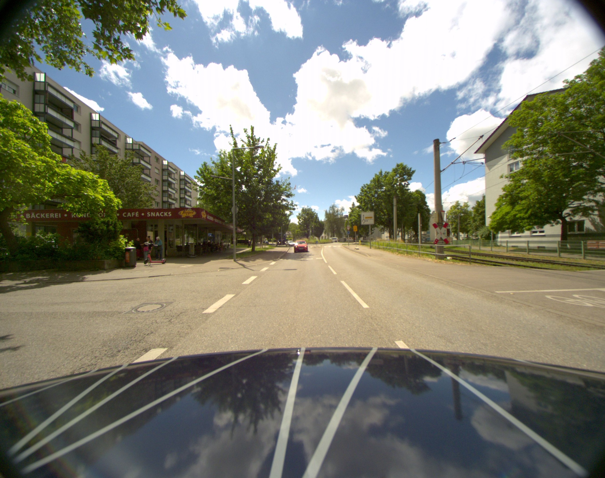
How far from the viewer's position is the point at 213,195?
23053 mm

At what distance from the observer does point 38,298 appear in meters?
6.47

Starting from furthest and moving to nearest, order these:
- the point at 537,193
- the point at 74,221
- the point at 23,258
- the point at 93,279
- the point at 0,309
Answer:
the point at 537,193 > the point at 74,221 > the point at 23,258 > the point at 93,279 > the point at 0,309

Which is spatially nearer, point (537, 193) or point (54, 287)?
point (54, 287)

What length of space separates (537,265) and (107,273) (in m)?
22.2

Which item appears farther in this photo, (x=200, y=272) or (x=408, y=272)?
(x=200, y=272)

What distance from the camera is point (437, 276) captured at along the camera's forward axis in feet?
27.6

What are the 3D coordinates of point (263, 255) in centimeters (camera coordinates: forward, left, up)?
(2058, 388, -135)

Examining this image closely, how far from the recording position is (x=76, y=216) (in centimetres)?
1410

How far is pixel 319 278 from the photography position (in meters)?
8.79

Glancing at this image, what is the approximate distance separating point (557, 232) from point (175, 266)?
3565cm

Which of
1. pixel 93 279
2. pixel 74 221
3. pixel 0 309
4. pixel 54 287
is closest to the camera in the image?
pixel 0 309

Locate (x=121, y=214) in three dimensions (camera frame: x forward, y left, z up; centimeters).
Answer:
(1451, 1247, 186)

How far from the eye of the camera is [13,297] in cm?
661

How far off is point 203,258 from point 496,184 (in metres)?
38.4

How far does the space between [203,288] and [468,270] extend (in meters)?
11.1

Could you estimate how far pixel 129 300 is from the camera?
6.18m

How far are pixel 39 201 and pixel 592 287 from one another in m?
19.6

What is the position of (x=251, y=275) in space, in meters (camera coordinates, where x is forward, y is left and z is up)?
(10.28, 2.52, -1.63)

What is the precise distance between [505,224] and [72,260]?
3250cm

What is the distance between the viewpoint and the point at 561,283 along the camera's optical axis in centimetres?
675

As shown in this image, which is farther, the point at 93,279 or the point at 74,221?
the point at 74,221

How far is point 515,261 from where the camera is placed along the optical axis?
43.5ft
